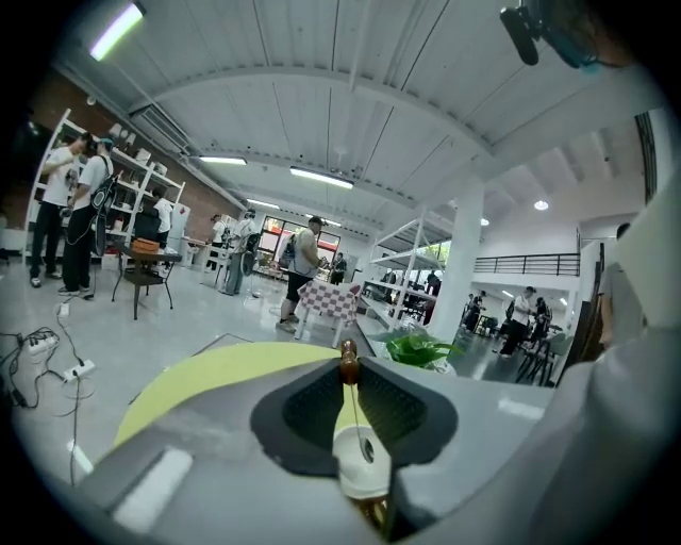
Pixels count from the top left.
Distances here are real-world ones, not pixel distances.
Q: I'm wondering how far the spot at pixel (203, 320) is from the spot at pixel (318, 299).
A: 1.40 m
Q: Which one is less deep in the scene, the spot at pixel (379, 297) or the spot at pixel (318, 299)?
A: the spot at pixel (318, 299)
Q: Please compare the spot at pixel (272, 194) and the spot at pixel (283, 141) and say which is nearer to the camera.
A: the spot at pixel (283, 141)
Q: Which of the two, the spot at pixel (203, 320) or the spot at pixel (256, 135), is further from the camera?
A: the spot at pixel (256, 135)
